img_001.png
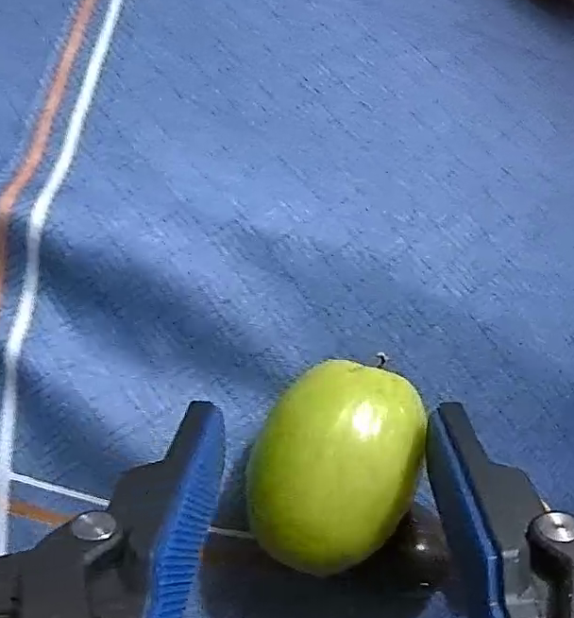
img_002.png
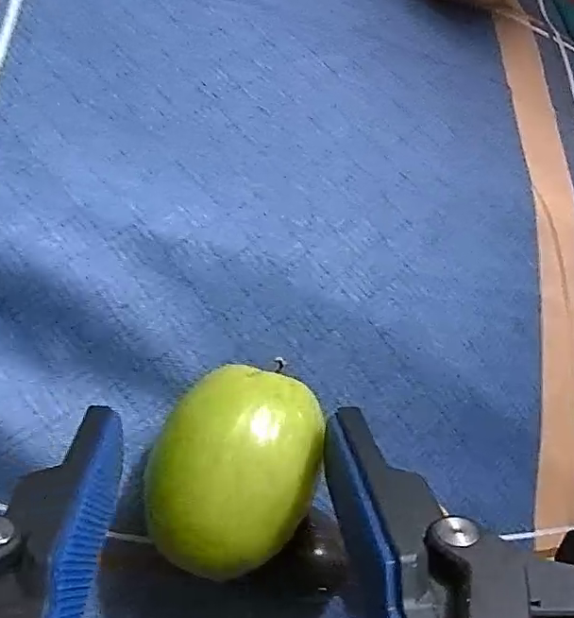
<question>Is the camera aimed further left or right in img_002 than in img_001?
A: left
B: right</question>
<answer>B</answer>
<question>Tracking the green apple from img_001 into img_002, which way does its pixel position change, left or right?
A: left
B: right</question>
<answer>A</answer>
